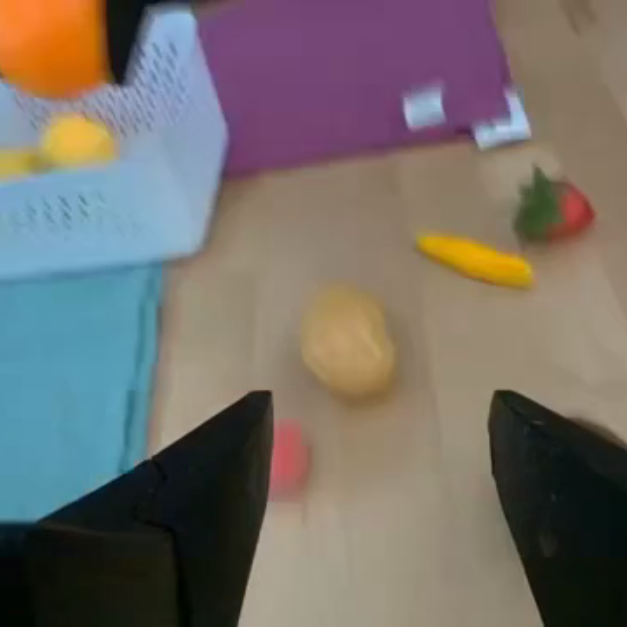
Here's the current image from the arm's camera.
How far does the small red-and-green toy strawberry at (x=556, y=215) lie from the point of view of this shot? 0.281 metres
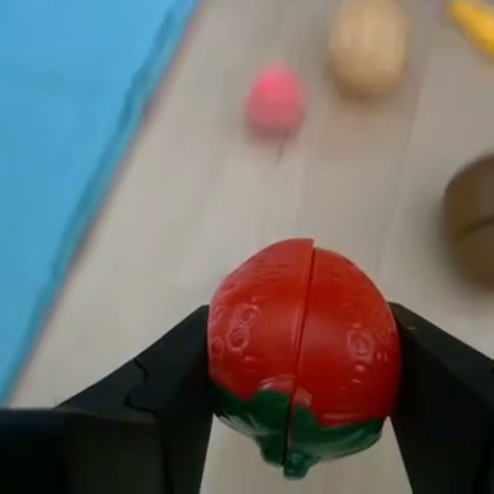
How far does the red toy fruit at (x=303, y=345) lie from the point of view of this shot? 0.076 metres
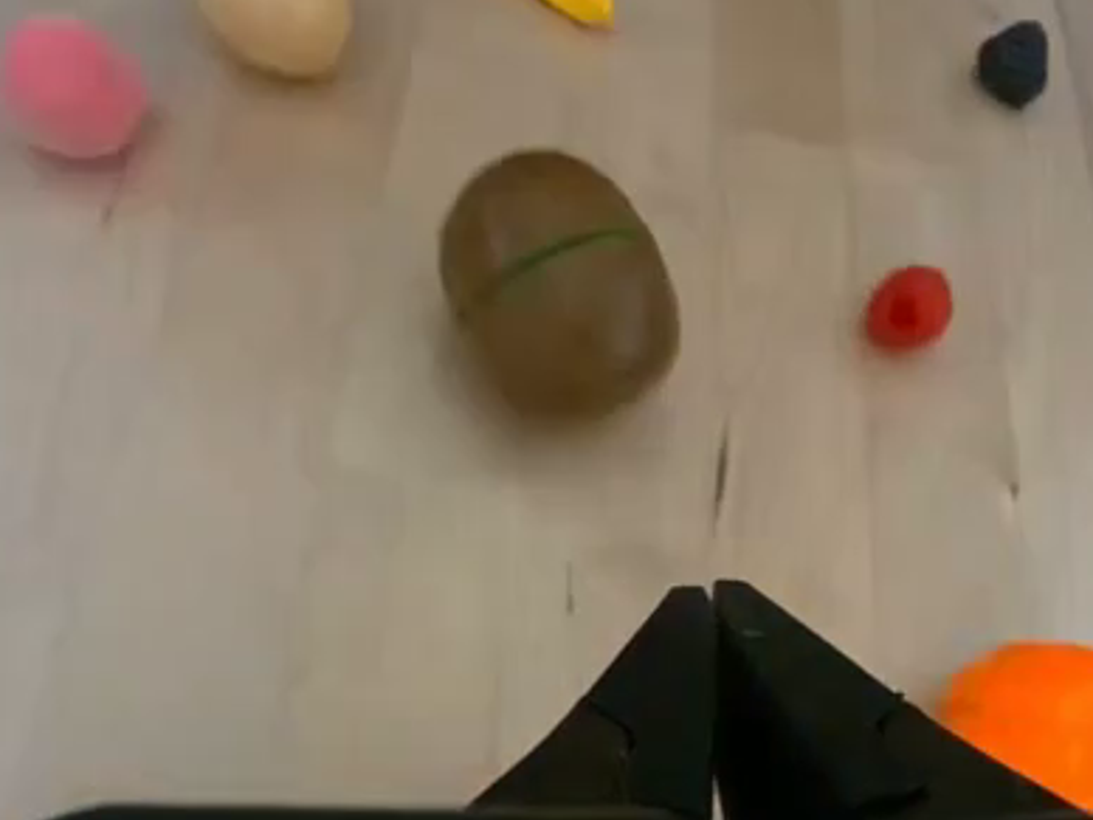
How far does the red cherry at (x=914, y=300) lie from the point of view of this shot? 0.254 metres
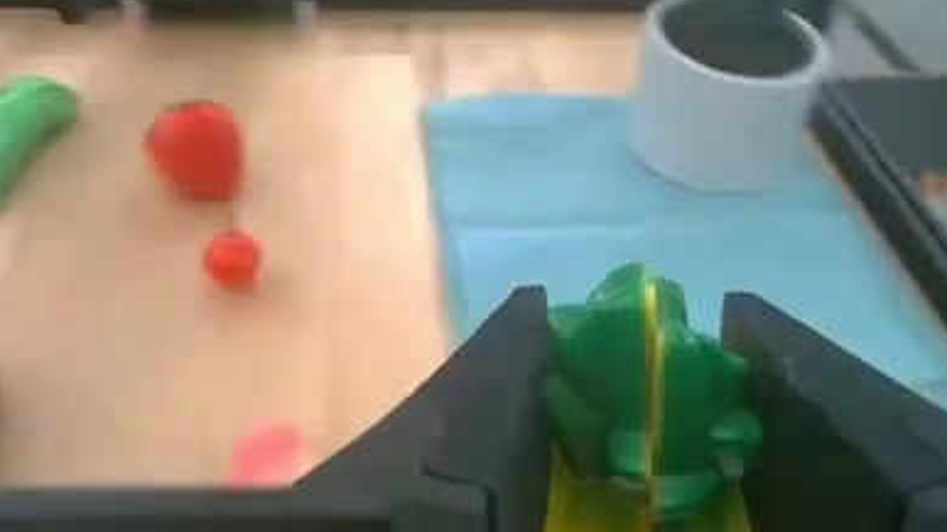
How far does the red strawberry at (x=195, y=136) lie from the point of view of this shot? 0.379 metres
